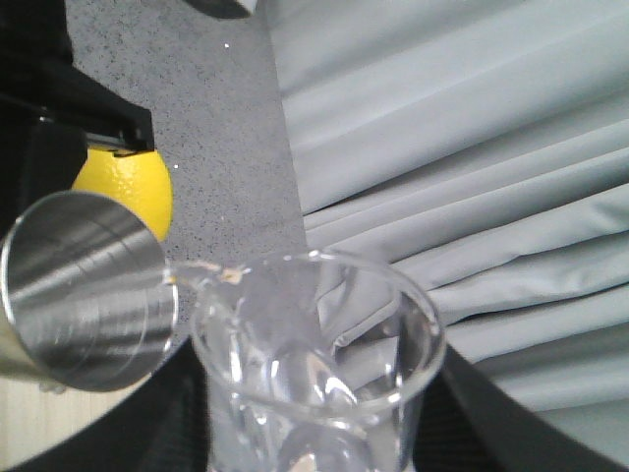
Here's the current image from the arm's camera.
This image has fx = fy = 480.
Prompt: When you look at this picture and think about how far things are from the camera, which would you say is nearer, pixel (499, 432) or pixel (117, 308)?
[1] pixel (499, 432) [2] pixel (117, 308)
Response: 1

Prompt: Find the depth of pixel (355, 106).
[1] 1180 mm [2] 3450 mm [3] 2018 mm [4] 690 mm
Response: 4

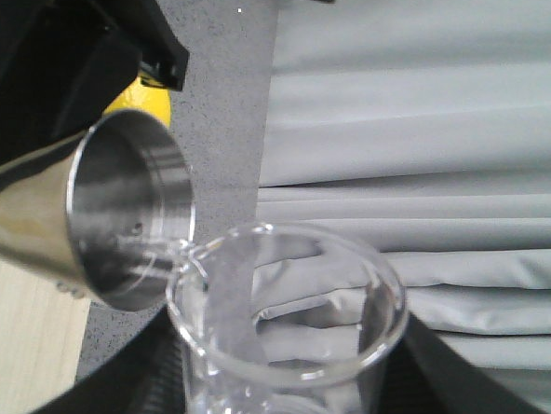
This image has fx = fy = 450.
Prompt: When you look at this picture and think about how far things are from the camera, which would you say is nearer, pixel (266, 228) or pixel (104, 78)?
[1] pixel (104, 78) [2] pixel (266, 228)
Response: 2

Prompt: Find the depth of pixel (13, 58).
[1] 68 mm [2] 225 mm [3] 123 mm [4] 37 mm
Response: 3

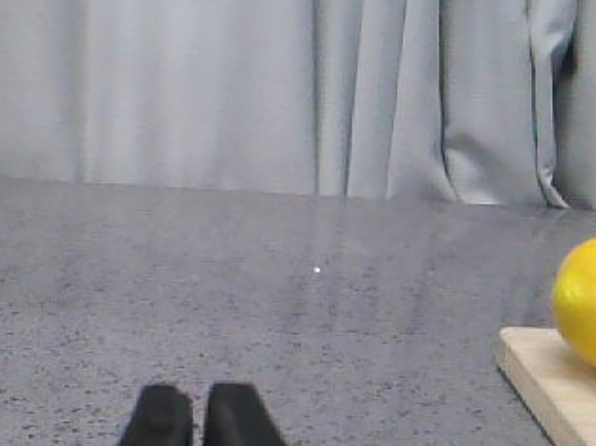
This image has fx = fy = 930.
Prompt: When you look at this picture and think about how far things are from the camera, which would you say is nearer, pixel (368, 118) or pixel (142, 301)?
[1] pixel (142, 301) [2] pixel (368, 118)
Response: 1

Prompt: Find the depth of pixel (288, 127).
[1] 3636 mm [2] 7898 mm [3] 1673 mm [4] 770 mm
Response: 4

